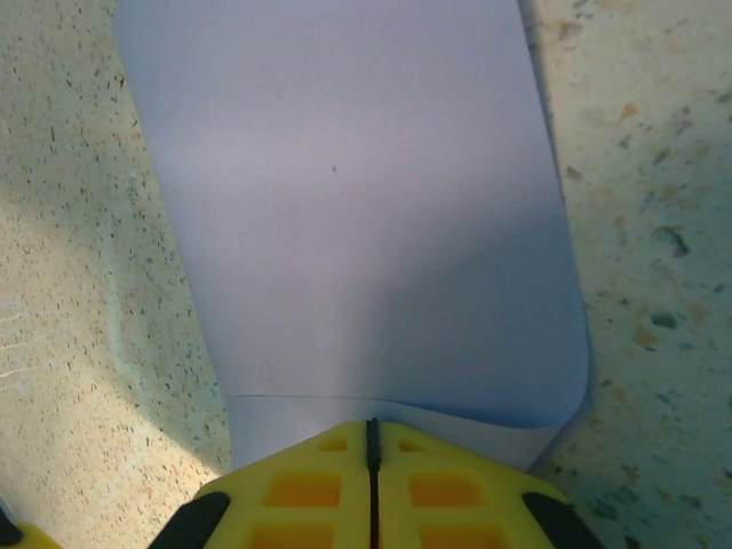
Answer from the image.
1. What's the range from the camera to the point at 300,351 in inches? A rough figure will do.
4
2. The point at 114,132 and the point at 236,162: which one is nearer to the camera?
point at 236,162
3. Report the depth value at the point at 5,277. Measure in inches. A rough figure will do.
10
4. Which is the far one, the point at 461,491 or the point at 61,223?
point at 61,223
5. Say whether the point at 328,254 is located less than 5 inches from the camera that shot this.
yes
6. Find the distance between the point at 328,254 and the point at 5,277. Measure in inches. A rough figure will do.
10
